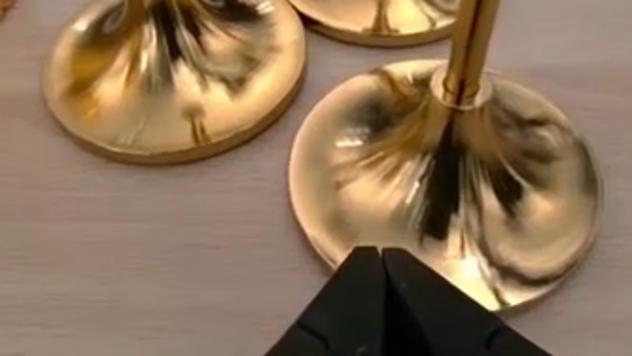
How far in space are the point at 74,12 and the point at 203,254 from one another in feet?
0.304

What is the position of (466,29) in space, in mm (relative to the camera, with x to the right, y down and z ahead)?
(26, -25, 104)

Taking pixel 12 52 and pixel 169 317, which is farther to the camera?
pixel 12 52

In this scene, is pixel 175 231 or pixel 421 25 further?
pixel 421 25

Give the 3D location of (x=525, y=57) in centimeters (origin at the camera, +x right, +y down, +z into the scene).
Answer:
(5.6, -3.2, 16.2)

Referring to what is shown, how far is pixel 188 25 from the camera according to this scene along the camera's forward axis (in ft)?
0.480

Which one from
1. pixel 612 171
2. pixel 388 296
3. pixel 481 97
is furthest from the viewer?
pixel 612 171

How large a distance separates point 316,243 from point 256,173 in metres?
0.025

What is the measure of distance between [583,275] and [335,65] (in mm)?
79

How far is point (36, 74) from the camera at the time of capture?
163 mm

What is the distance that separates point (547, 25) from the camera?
0.169 meters

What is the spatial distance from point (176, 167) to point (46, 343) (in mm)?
47

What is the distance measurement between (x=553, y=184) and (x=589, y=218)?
0.010 meters

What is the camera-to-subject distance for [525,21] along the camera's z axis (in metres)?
0.170

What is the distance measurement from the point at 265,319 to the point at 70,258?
44 mm

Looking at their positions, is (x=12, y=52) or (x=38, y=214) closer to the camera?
(x=38, y=214)

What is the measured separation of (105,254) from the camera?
0.130m

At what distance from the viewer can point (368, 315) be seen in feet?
0.257

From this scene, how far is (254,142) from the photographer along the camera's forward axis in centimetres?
14.7

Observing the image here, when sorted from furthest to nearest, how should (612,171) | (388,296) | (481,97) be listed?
1. (612,171)
2. (481,97)
3. (388,296)

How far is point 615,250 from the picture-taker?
127mm

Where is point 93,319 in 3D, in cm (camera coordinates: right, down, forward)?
(-4.4, 2.8, 12.2)

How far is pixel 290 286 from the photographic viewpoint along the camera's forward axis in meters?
0.124
